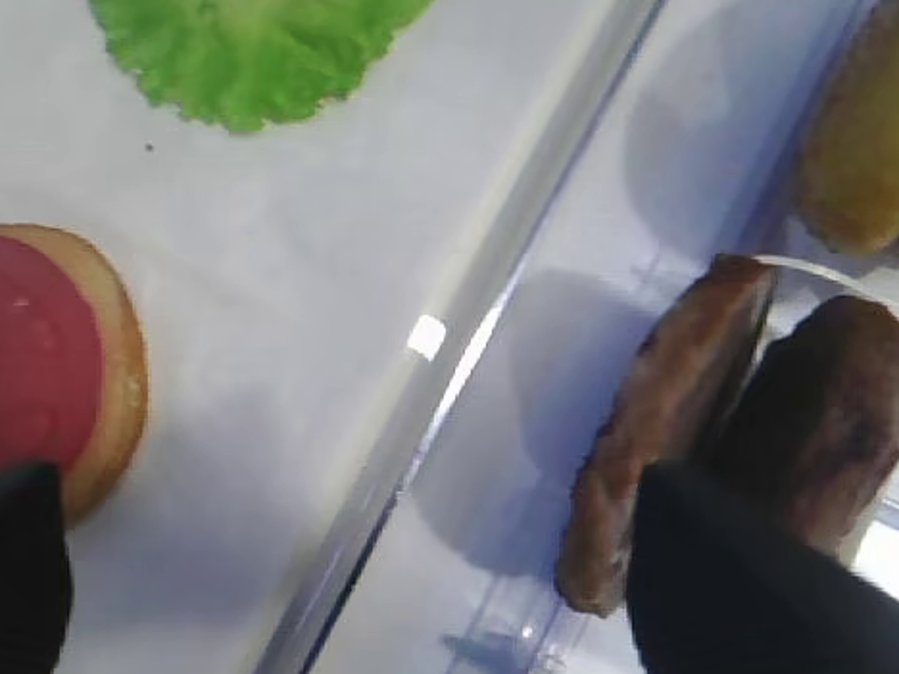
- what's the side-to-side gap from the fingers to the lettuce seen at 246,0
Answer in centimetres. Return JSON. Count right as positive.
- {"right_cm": -3.5}
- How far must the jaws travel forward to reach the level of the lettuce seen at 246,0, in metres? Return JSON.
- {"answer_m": 0.232}
